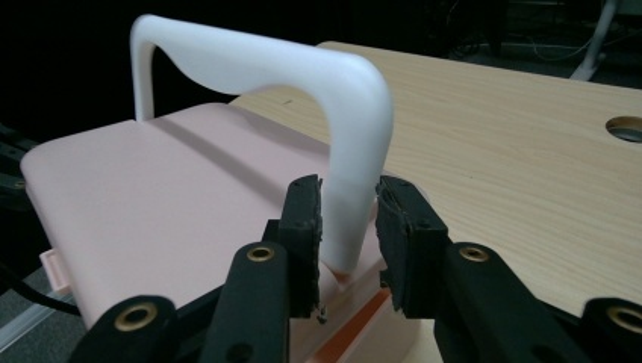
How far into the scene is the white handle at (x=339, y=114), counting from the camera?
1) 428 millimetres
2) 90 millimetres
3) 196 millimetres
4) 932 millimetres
2)

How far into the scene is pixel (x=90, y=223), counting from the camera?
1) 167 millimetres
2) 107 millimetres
1)

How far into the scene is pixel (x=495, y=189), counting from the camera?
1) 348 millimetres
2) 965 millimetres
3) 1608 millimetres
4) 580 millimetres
1)

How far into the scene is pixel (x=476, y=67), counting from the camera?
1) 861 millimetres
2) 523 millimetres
2)

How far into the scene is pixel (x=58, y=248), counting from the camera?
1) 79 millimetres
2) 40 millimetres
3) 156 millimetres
3)

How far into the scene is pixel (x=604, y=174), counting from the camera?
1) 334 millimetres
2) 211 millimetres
1)

